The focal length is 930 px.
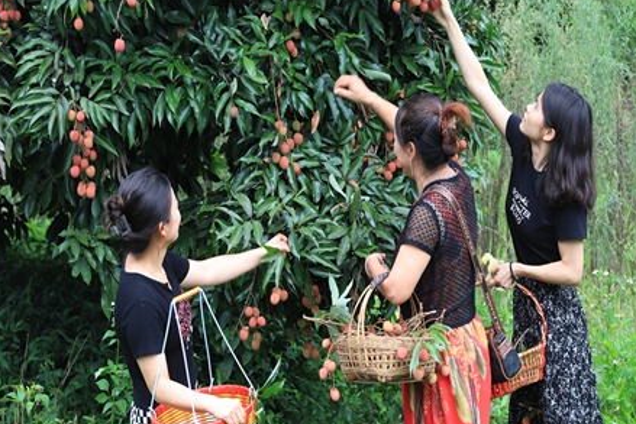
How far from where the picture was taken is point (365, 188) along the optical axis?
311 centimetres

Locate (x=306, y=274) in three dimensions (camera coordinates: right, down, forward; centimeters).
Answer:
(-4, 20, 299)

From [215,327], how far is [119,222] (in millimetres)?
1174

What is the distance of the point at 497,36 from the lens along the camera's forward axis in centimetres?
368

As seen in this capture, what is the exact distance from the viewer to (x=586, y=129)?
2922mm

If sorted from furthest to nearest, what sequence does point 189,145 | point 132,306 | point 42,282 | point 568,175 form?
point 42,282 → point 189,145 → point 568,175 → point 132,306

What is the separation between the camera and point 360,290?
3.02 m

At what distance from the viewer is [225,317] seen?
10.7ft

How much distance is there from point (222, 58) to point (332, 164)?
1.70 feet

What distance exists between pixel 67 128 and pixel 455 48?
4.31 ft

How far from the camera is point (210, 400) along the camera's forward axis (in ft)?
7.39

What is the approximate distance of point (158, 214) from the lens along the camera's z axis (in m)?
2.36

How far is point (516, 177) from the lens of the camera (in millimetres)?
3112

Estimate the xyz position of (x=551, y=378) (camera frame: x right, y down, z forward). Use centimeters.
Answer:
(79, 56, 313)

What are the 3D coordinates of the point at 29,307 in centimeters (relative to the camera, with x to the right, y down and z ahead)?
(-137, 45, 436)

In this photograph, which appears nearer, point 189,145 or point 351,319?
point 351,319

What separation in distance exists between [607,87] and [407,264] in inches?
148

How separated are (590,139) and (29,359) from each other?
8.37 ft

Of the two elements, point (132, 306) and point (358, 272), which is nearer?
point (132, 306)

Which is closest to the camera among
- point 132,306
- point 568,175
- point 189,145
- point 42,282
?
point 132,306

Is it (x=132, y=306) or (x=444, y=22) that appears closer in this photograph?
(x=132, y=306)

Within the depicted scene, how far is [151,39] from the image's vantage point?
10.4ft

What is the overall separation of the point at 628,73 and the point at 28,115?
457 cm
